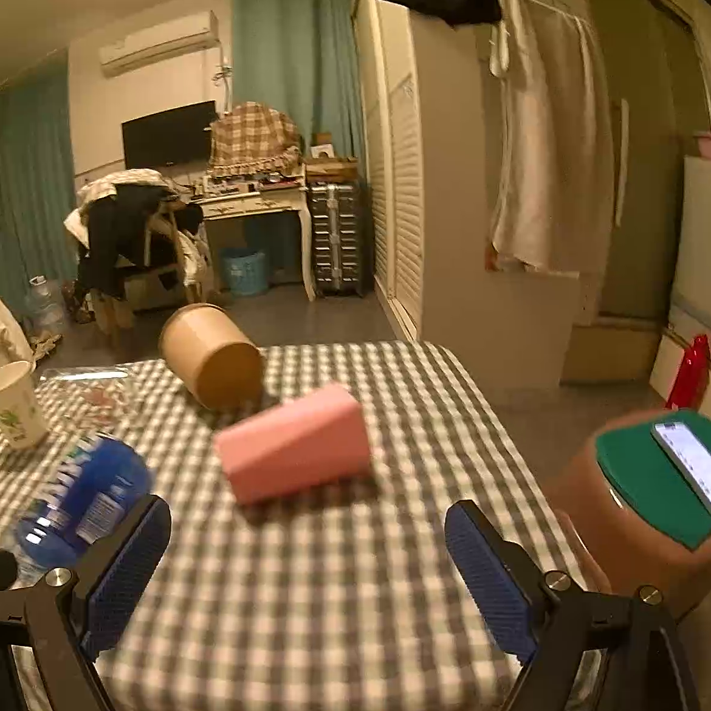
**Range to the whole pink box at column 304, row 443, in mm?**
The whole pink box at column 304, row 443 sits about 233 mm away.

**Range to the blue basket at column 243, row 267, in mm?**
The blue basket at column 243, row 267 sits about 2318 mm away.

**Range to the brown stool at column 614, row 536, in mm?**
The brown stool at column 614, row 536 sits about 255 mm away.

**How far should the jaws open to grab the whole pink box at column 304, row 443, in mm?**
That'd be about 57 mm.

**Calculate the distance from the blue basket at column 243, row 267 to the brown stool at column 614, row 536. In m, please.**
About 2.397 m apart.

